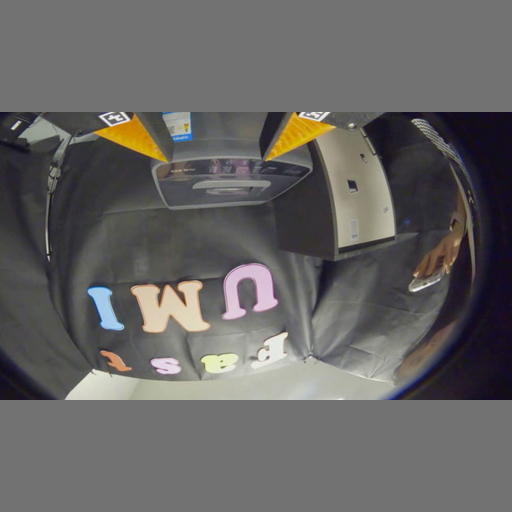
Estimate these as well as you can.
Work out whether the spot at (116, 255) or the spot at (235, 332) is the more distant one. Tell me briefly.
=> Probably the spot at (235, 332).
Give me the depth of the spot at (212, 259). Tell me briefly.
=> Looks like 650 mm.
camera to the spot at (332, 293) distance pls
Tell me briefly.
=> Around 877 mm.
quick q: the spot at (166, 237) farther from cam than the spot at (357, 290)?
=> no
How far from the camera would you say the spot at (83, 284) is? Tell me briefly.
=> Roughly 468 mm.
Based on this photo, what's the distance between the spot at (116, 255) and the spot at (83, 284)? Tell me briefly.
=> About 241 mm apart.
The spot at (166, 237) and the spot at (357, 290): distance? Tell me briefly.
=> The distance is about 873 mm.
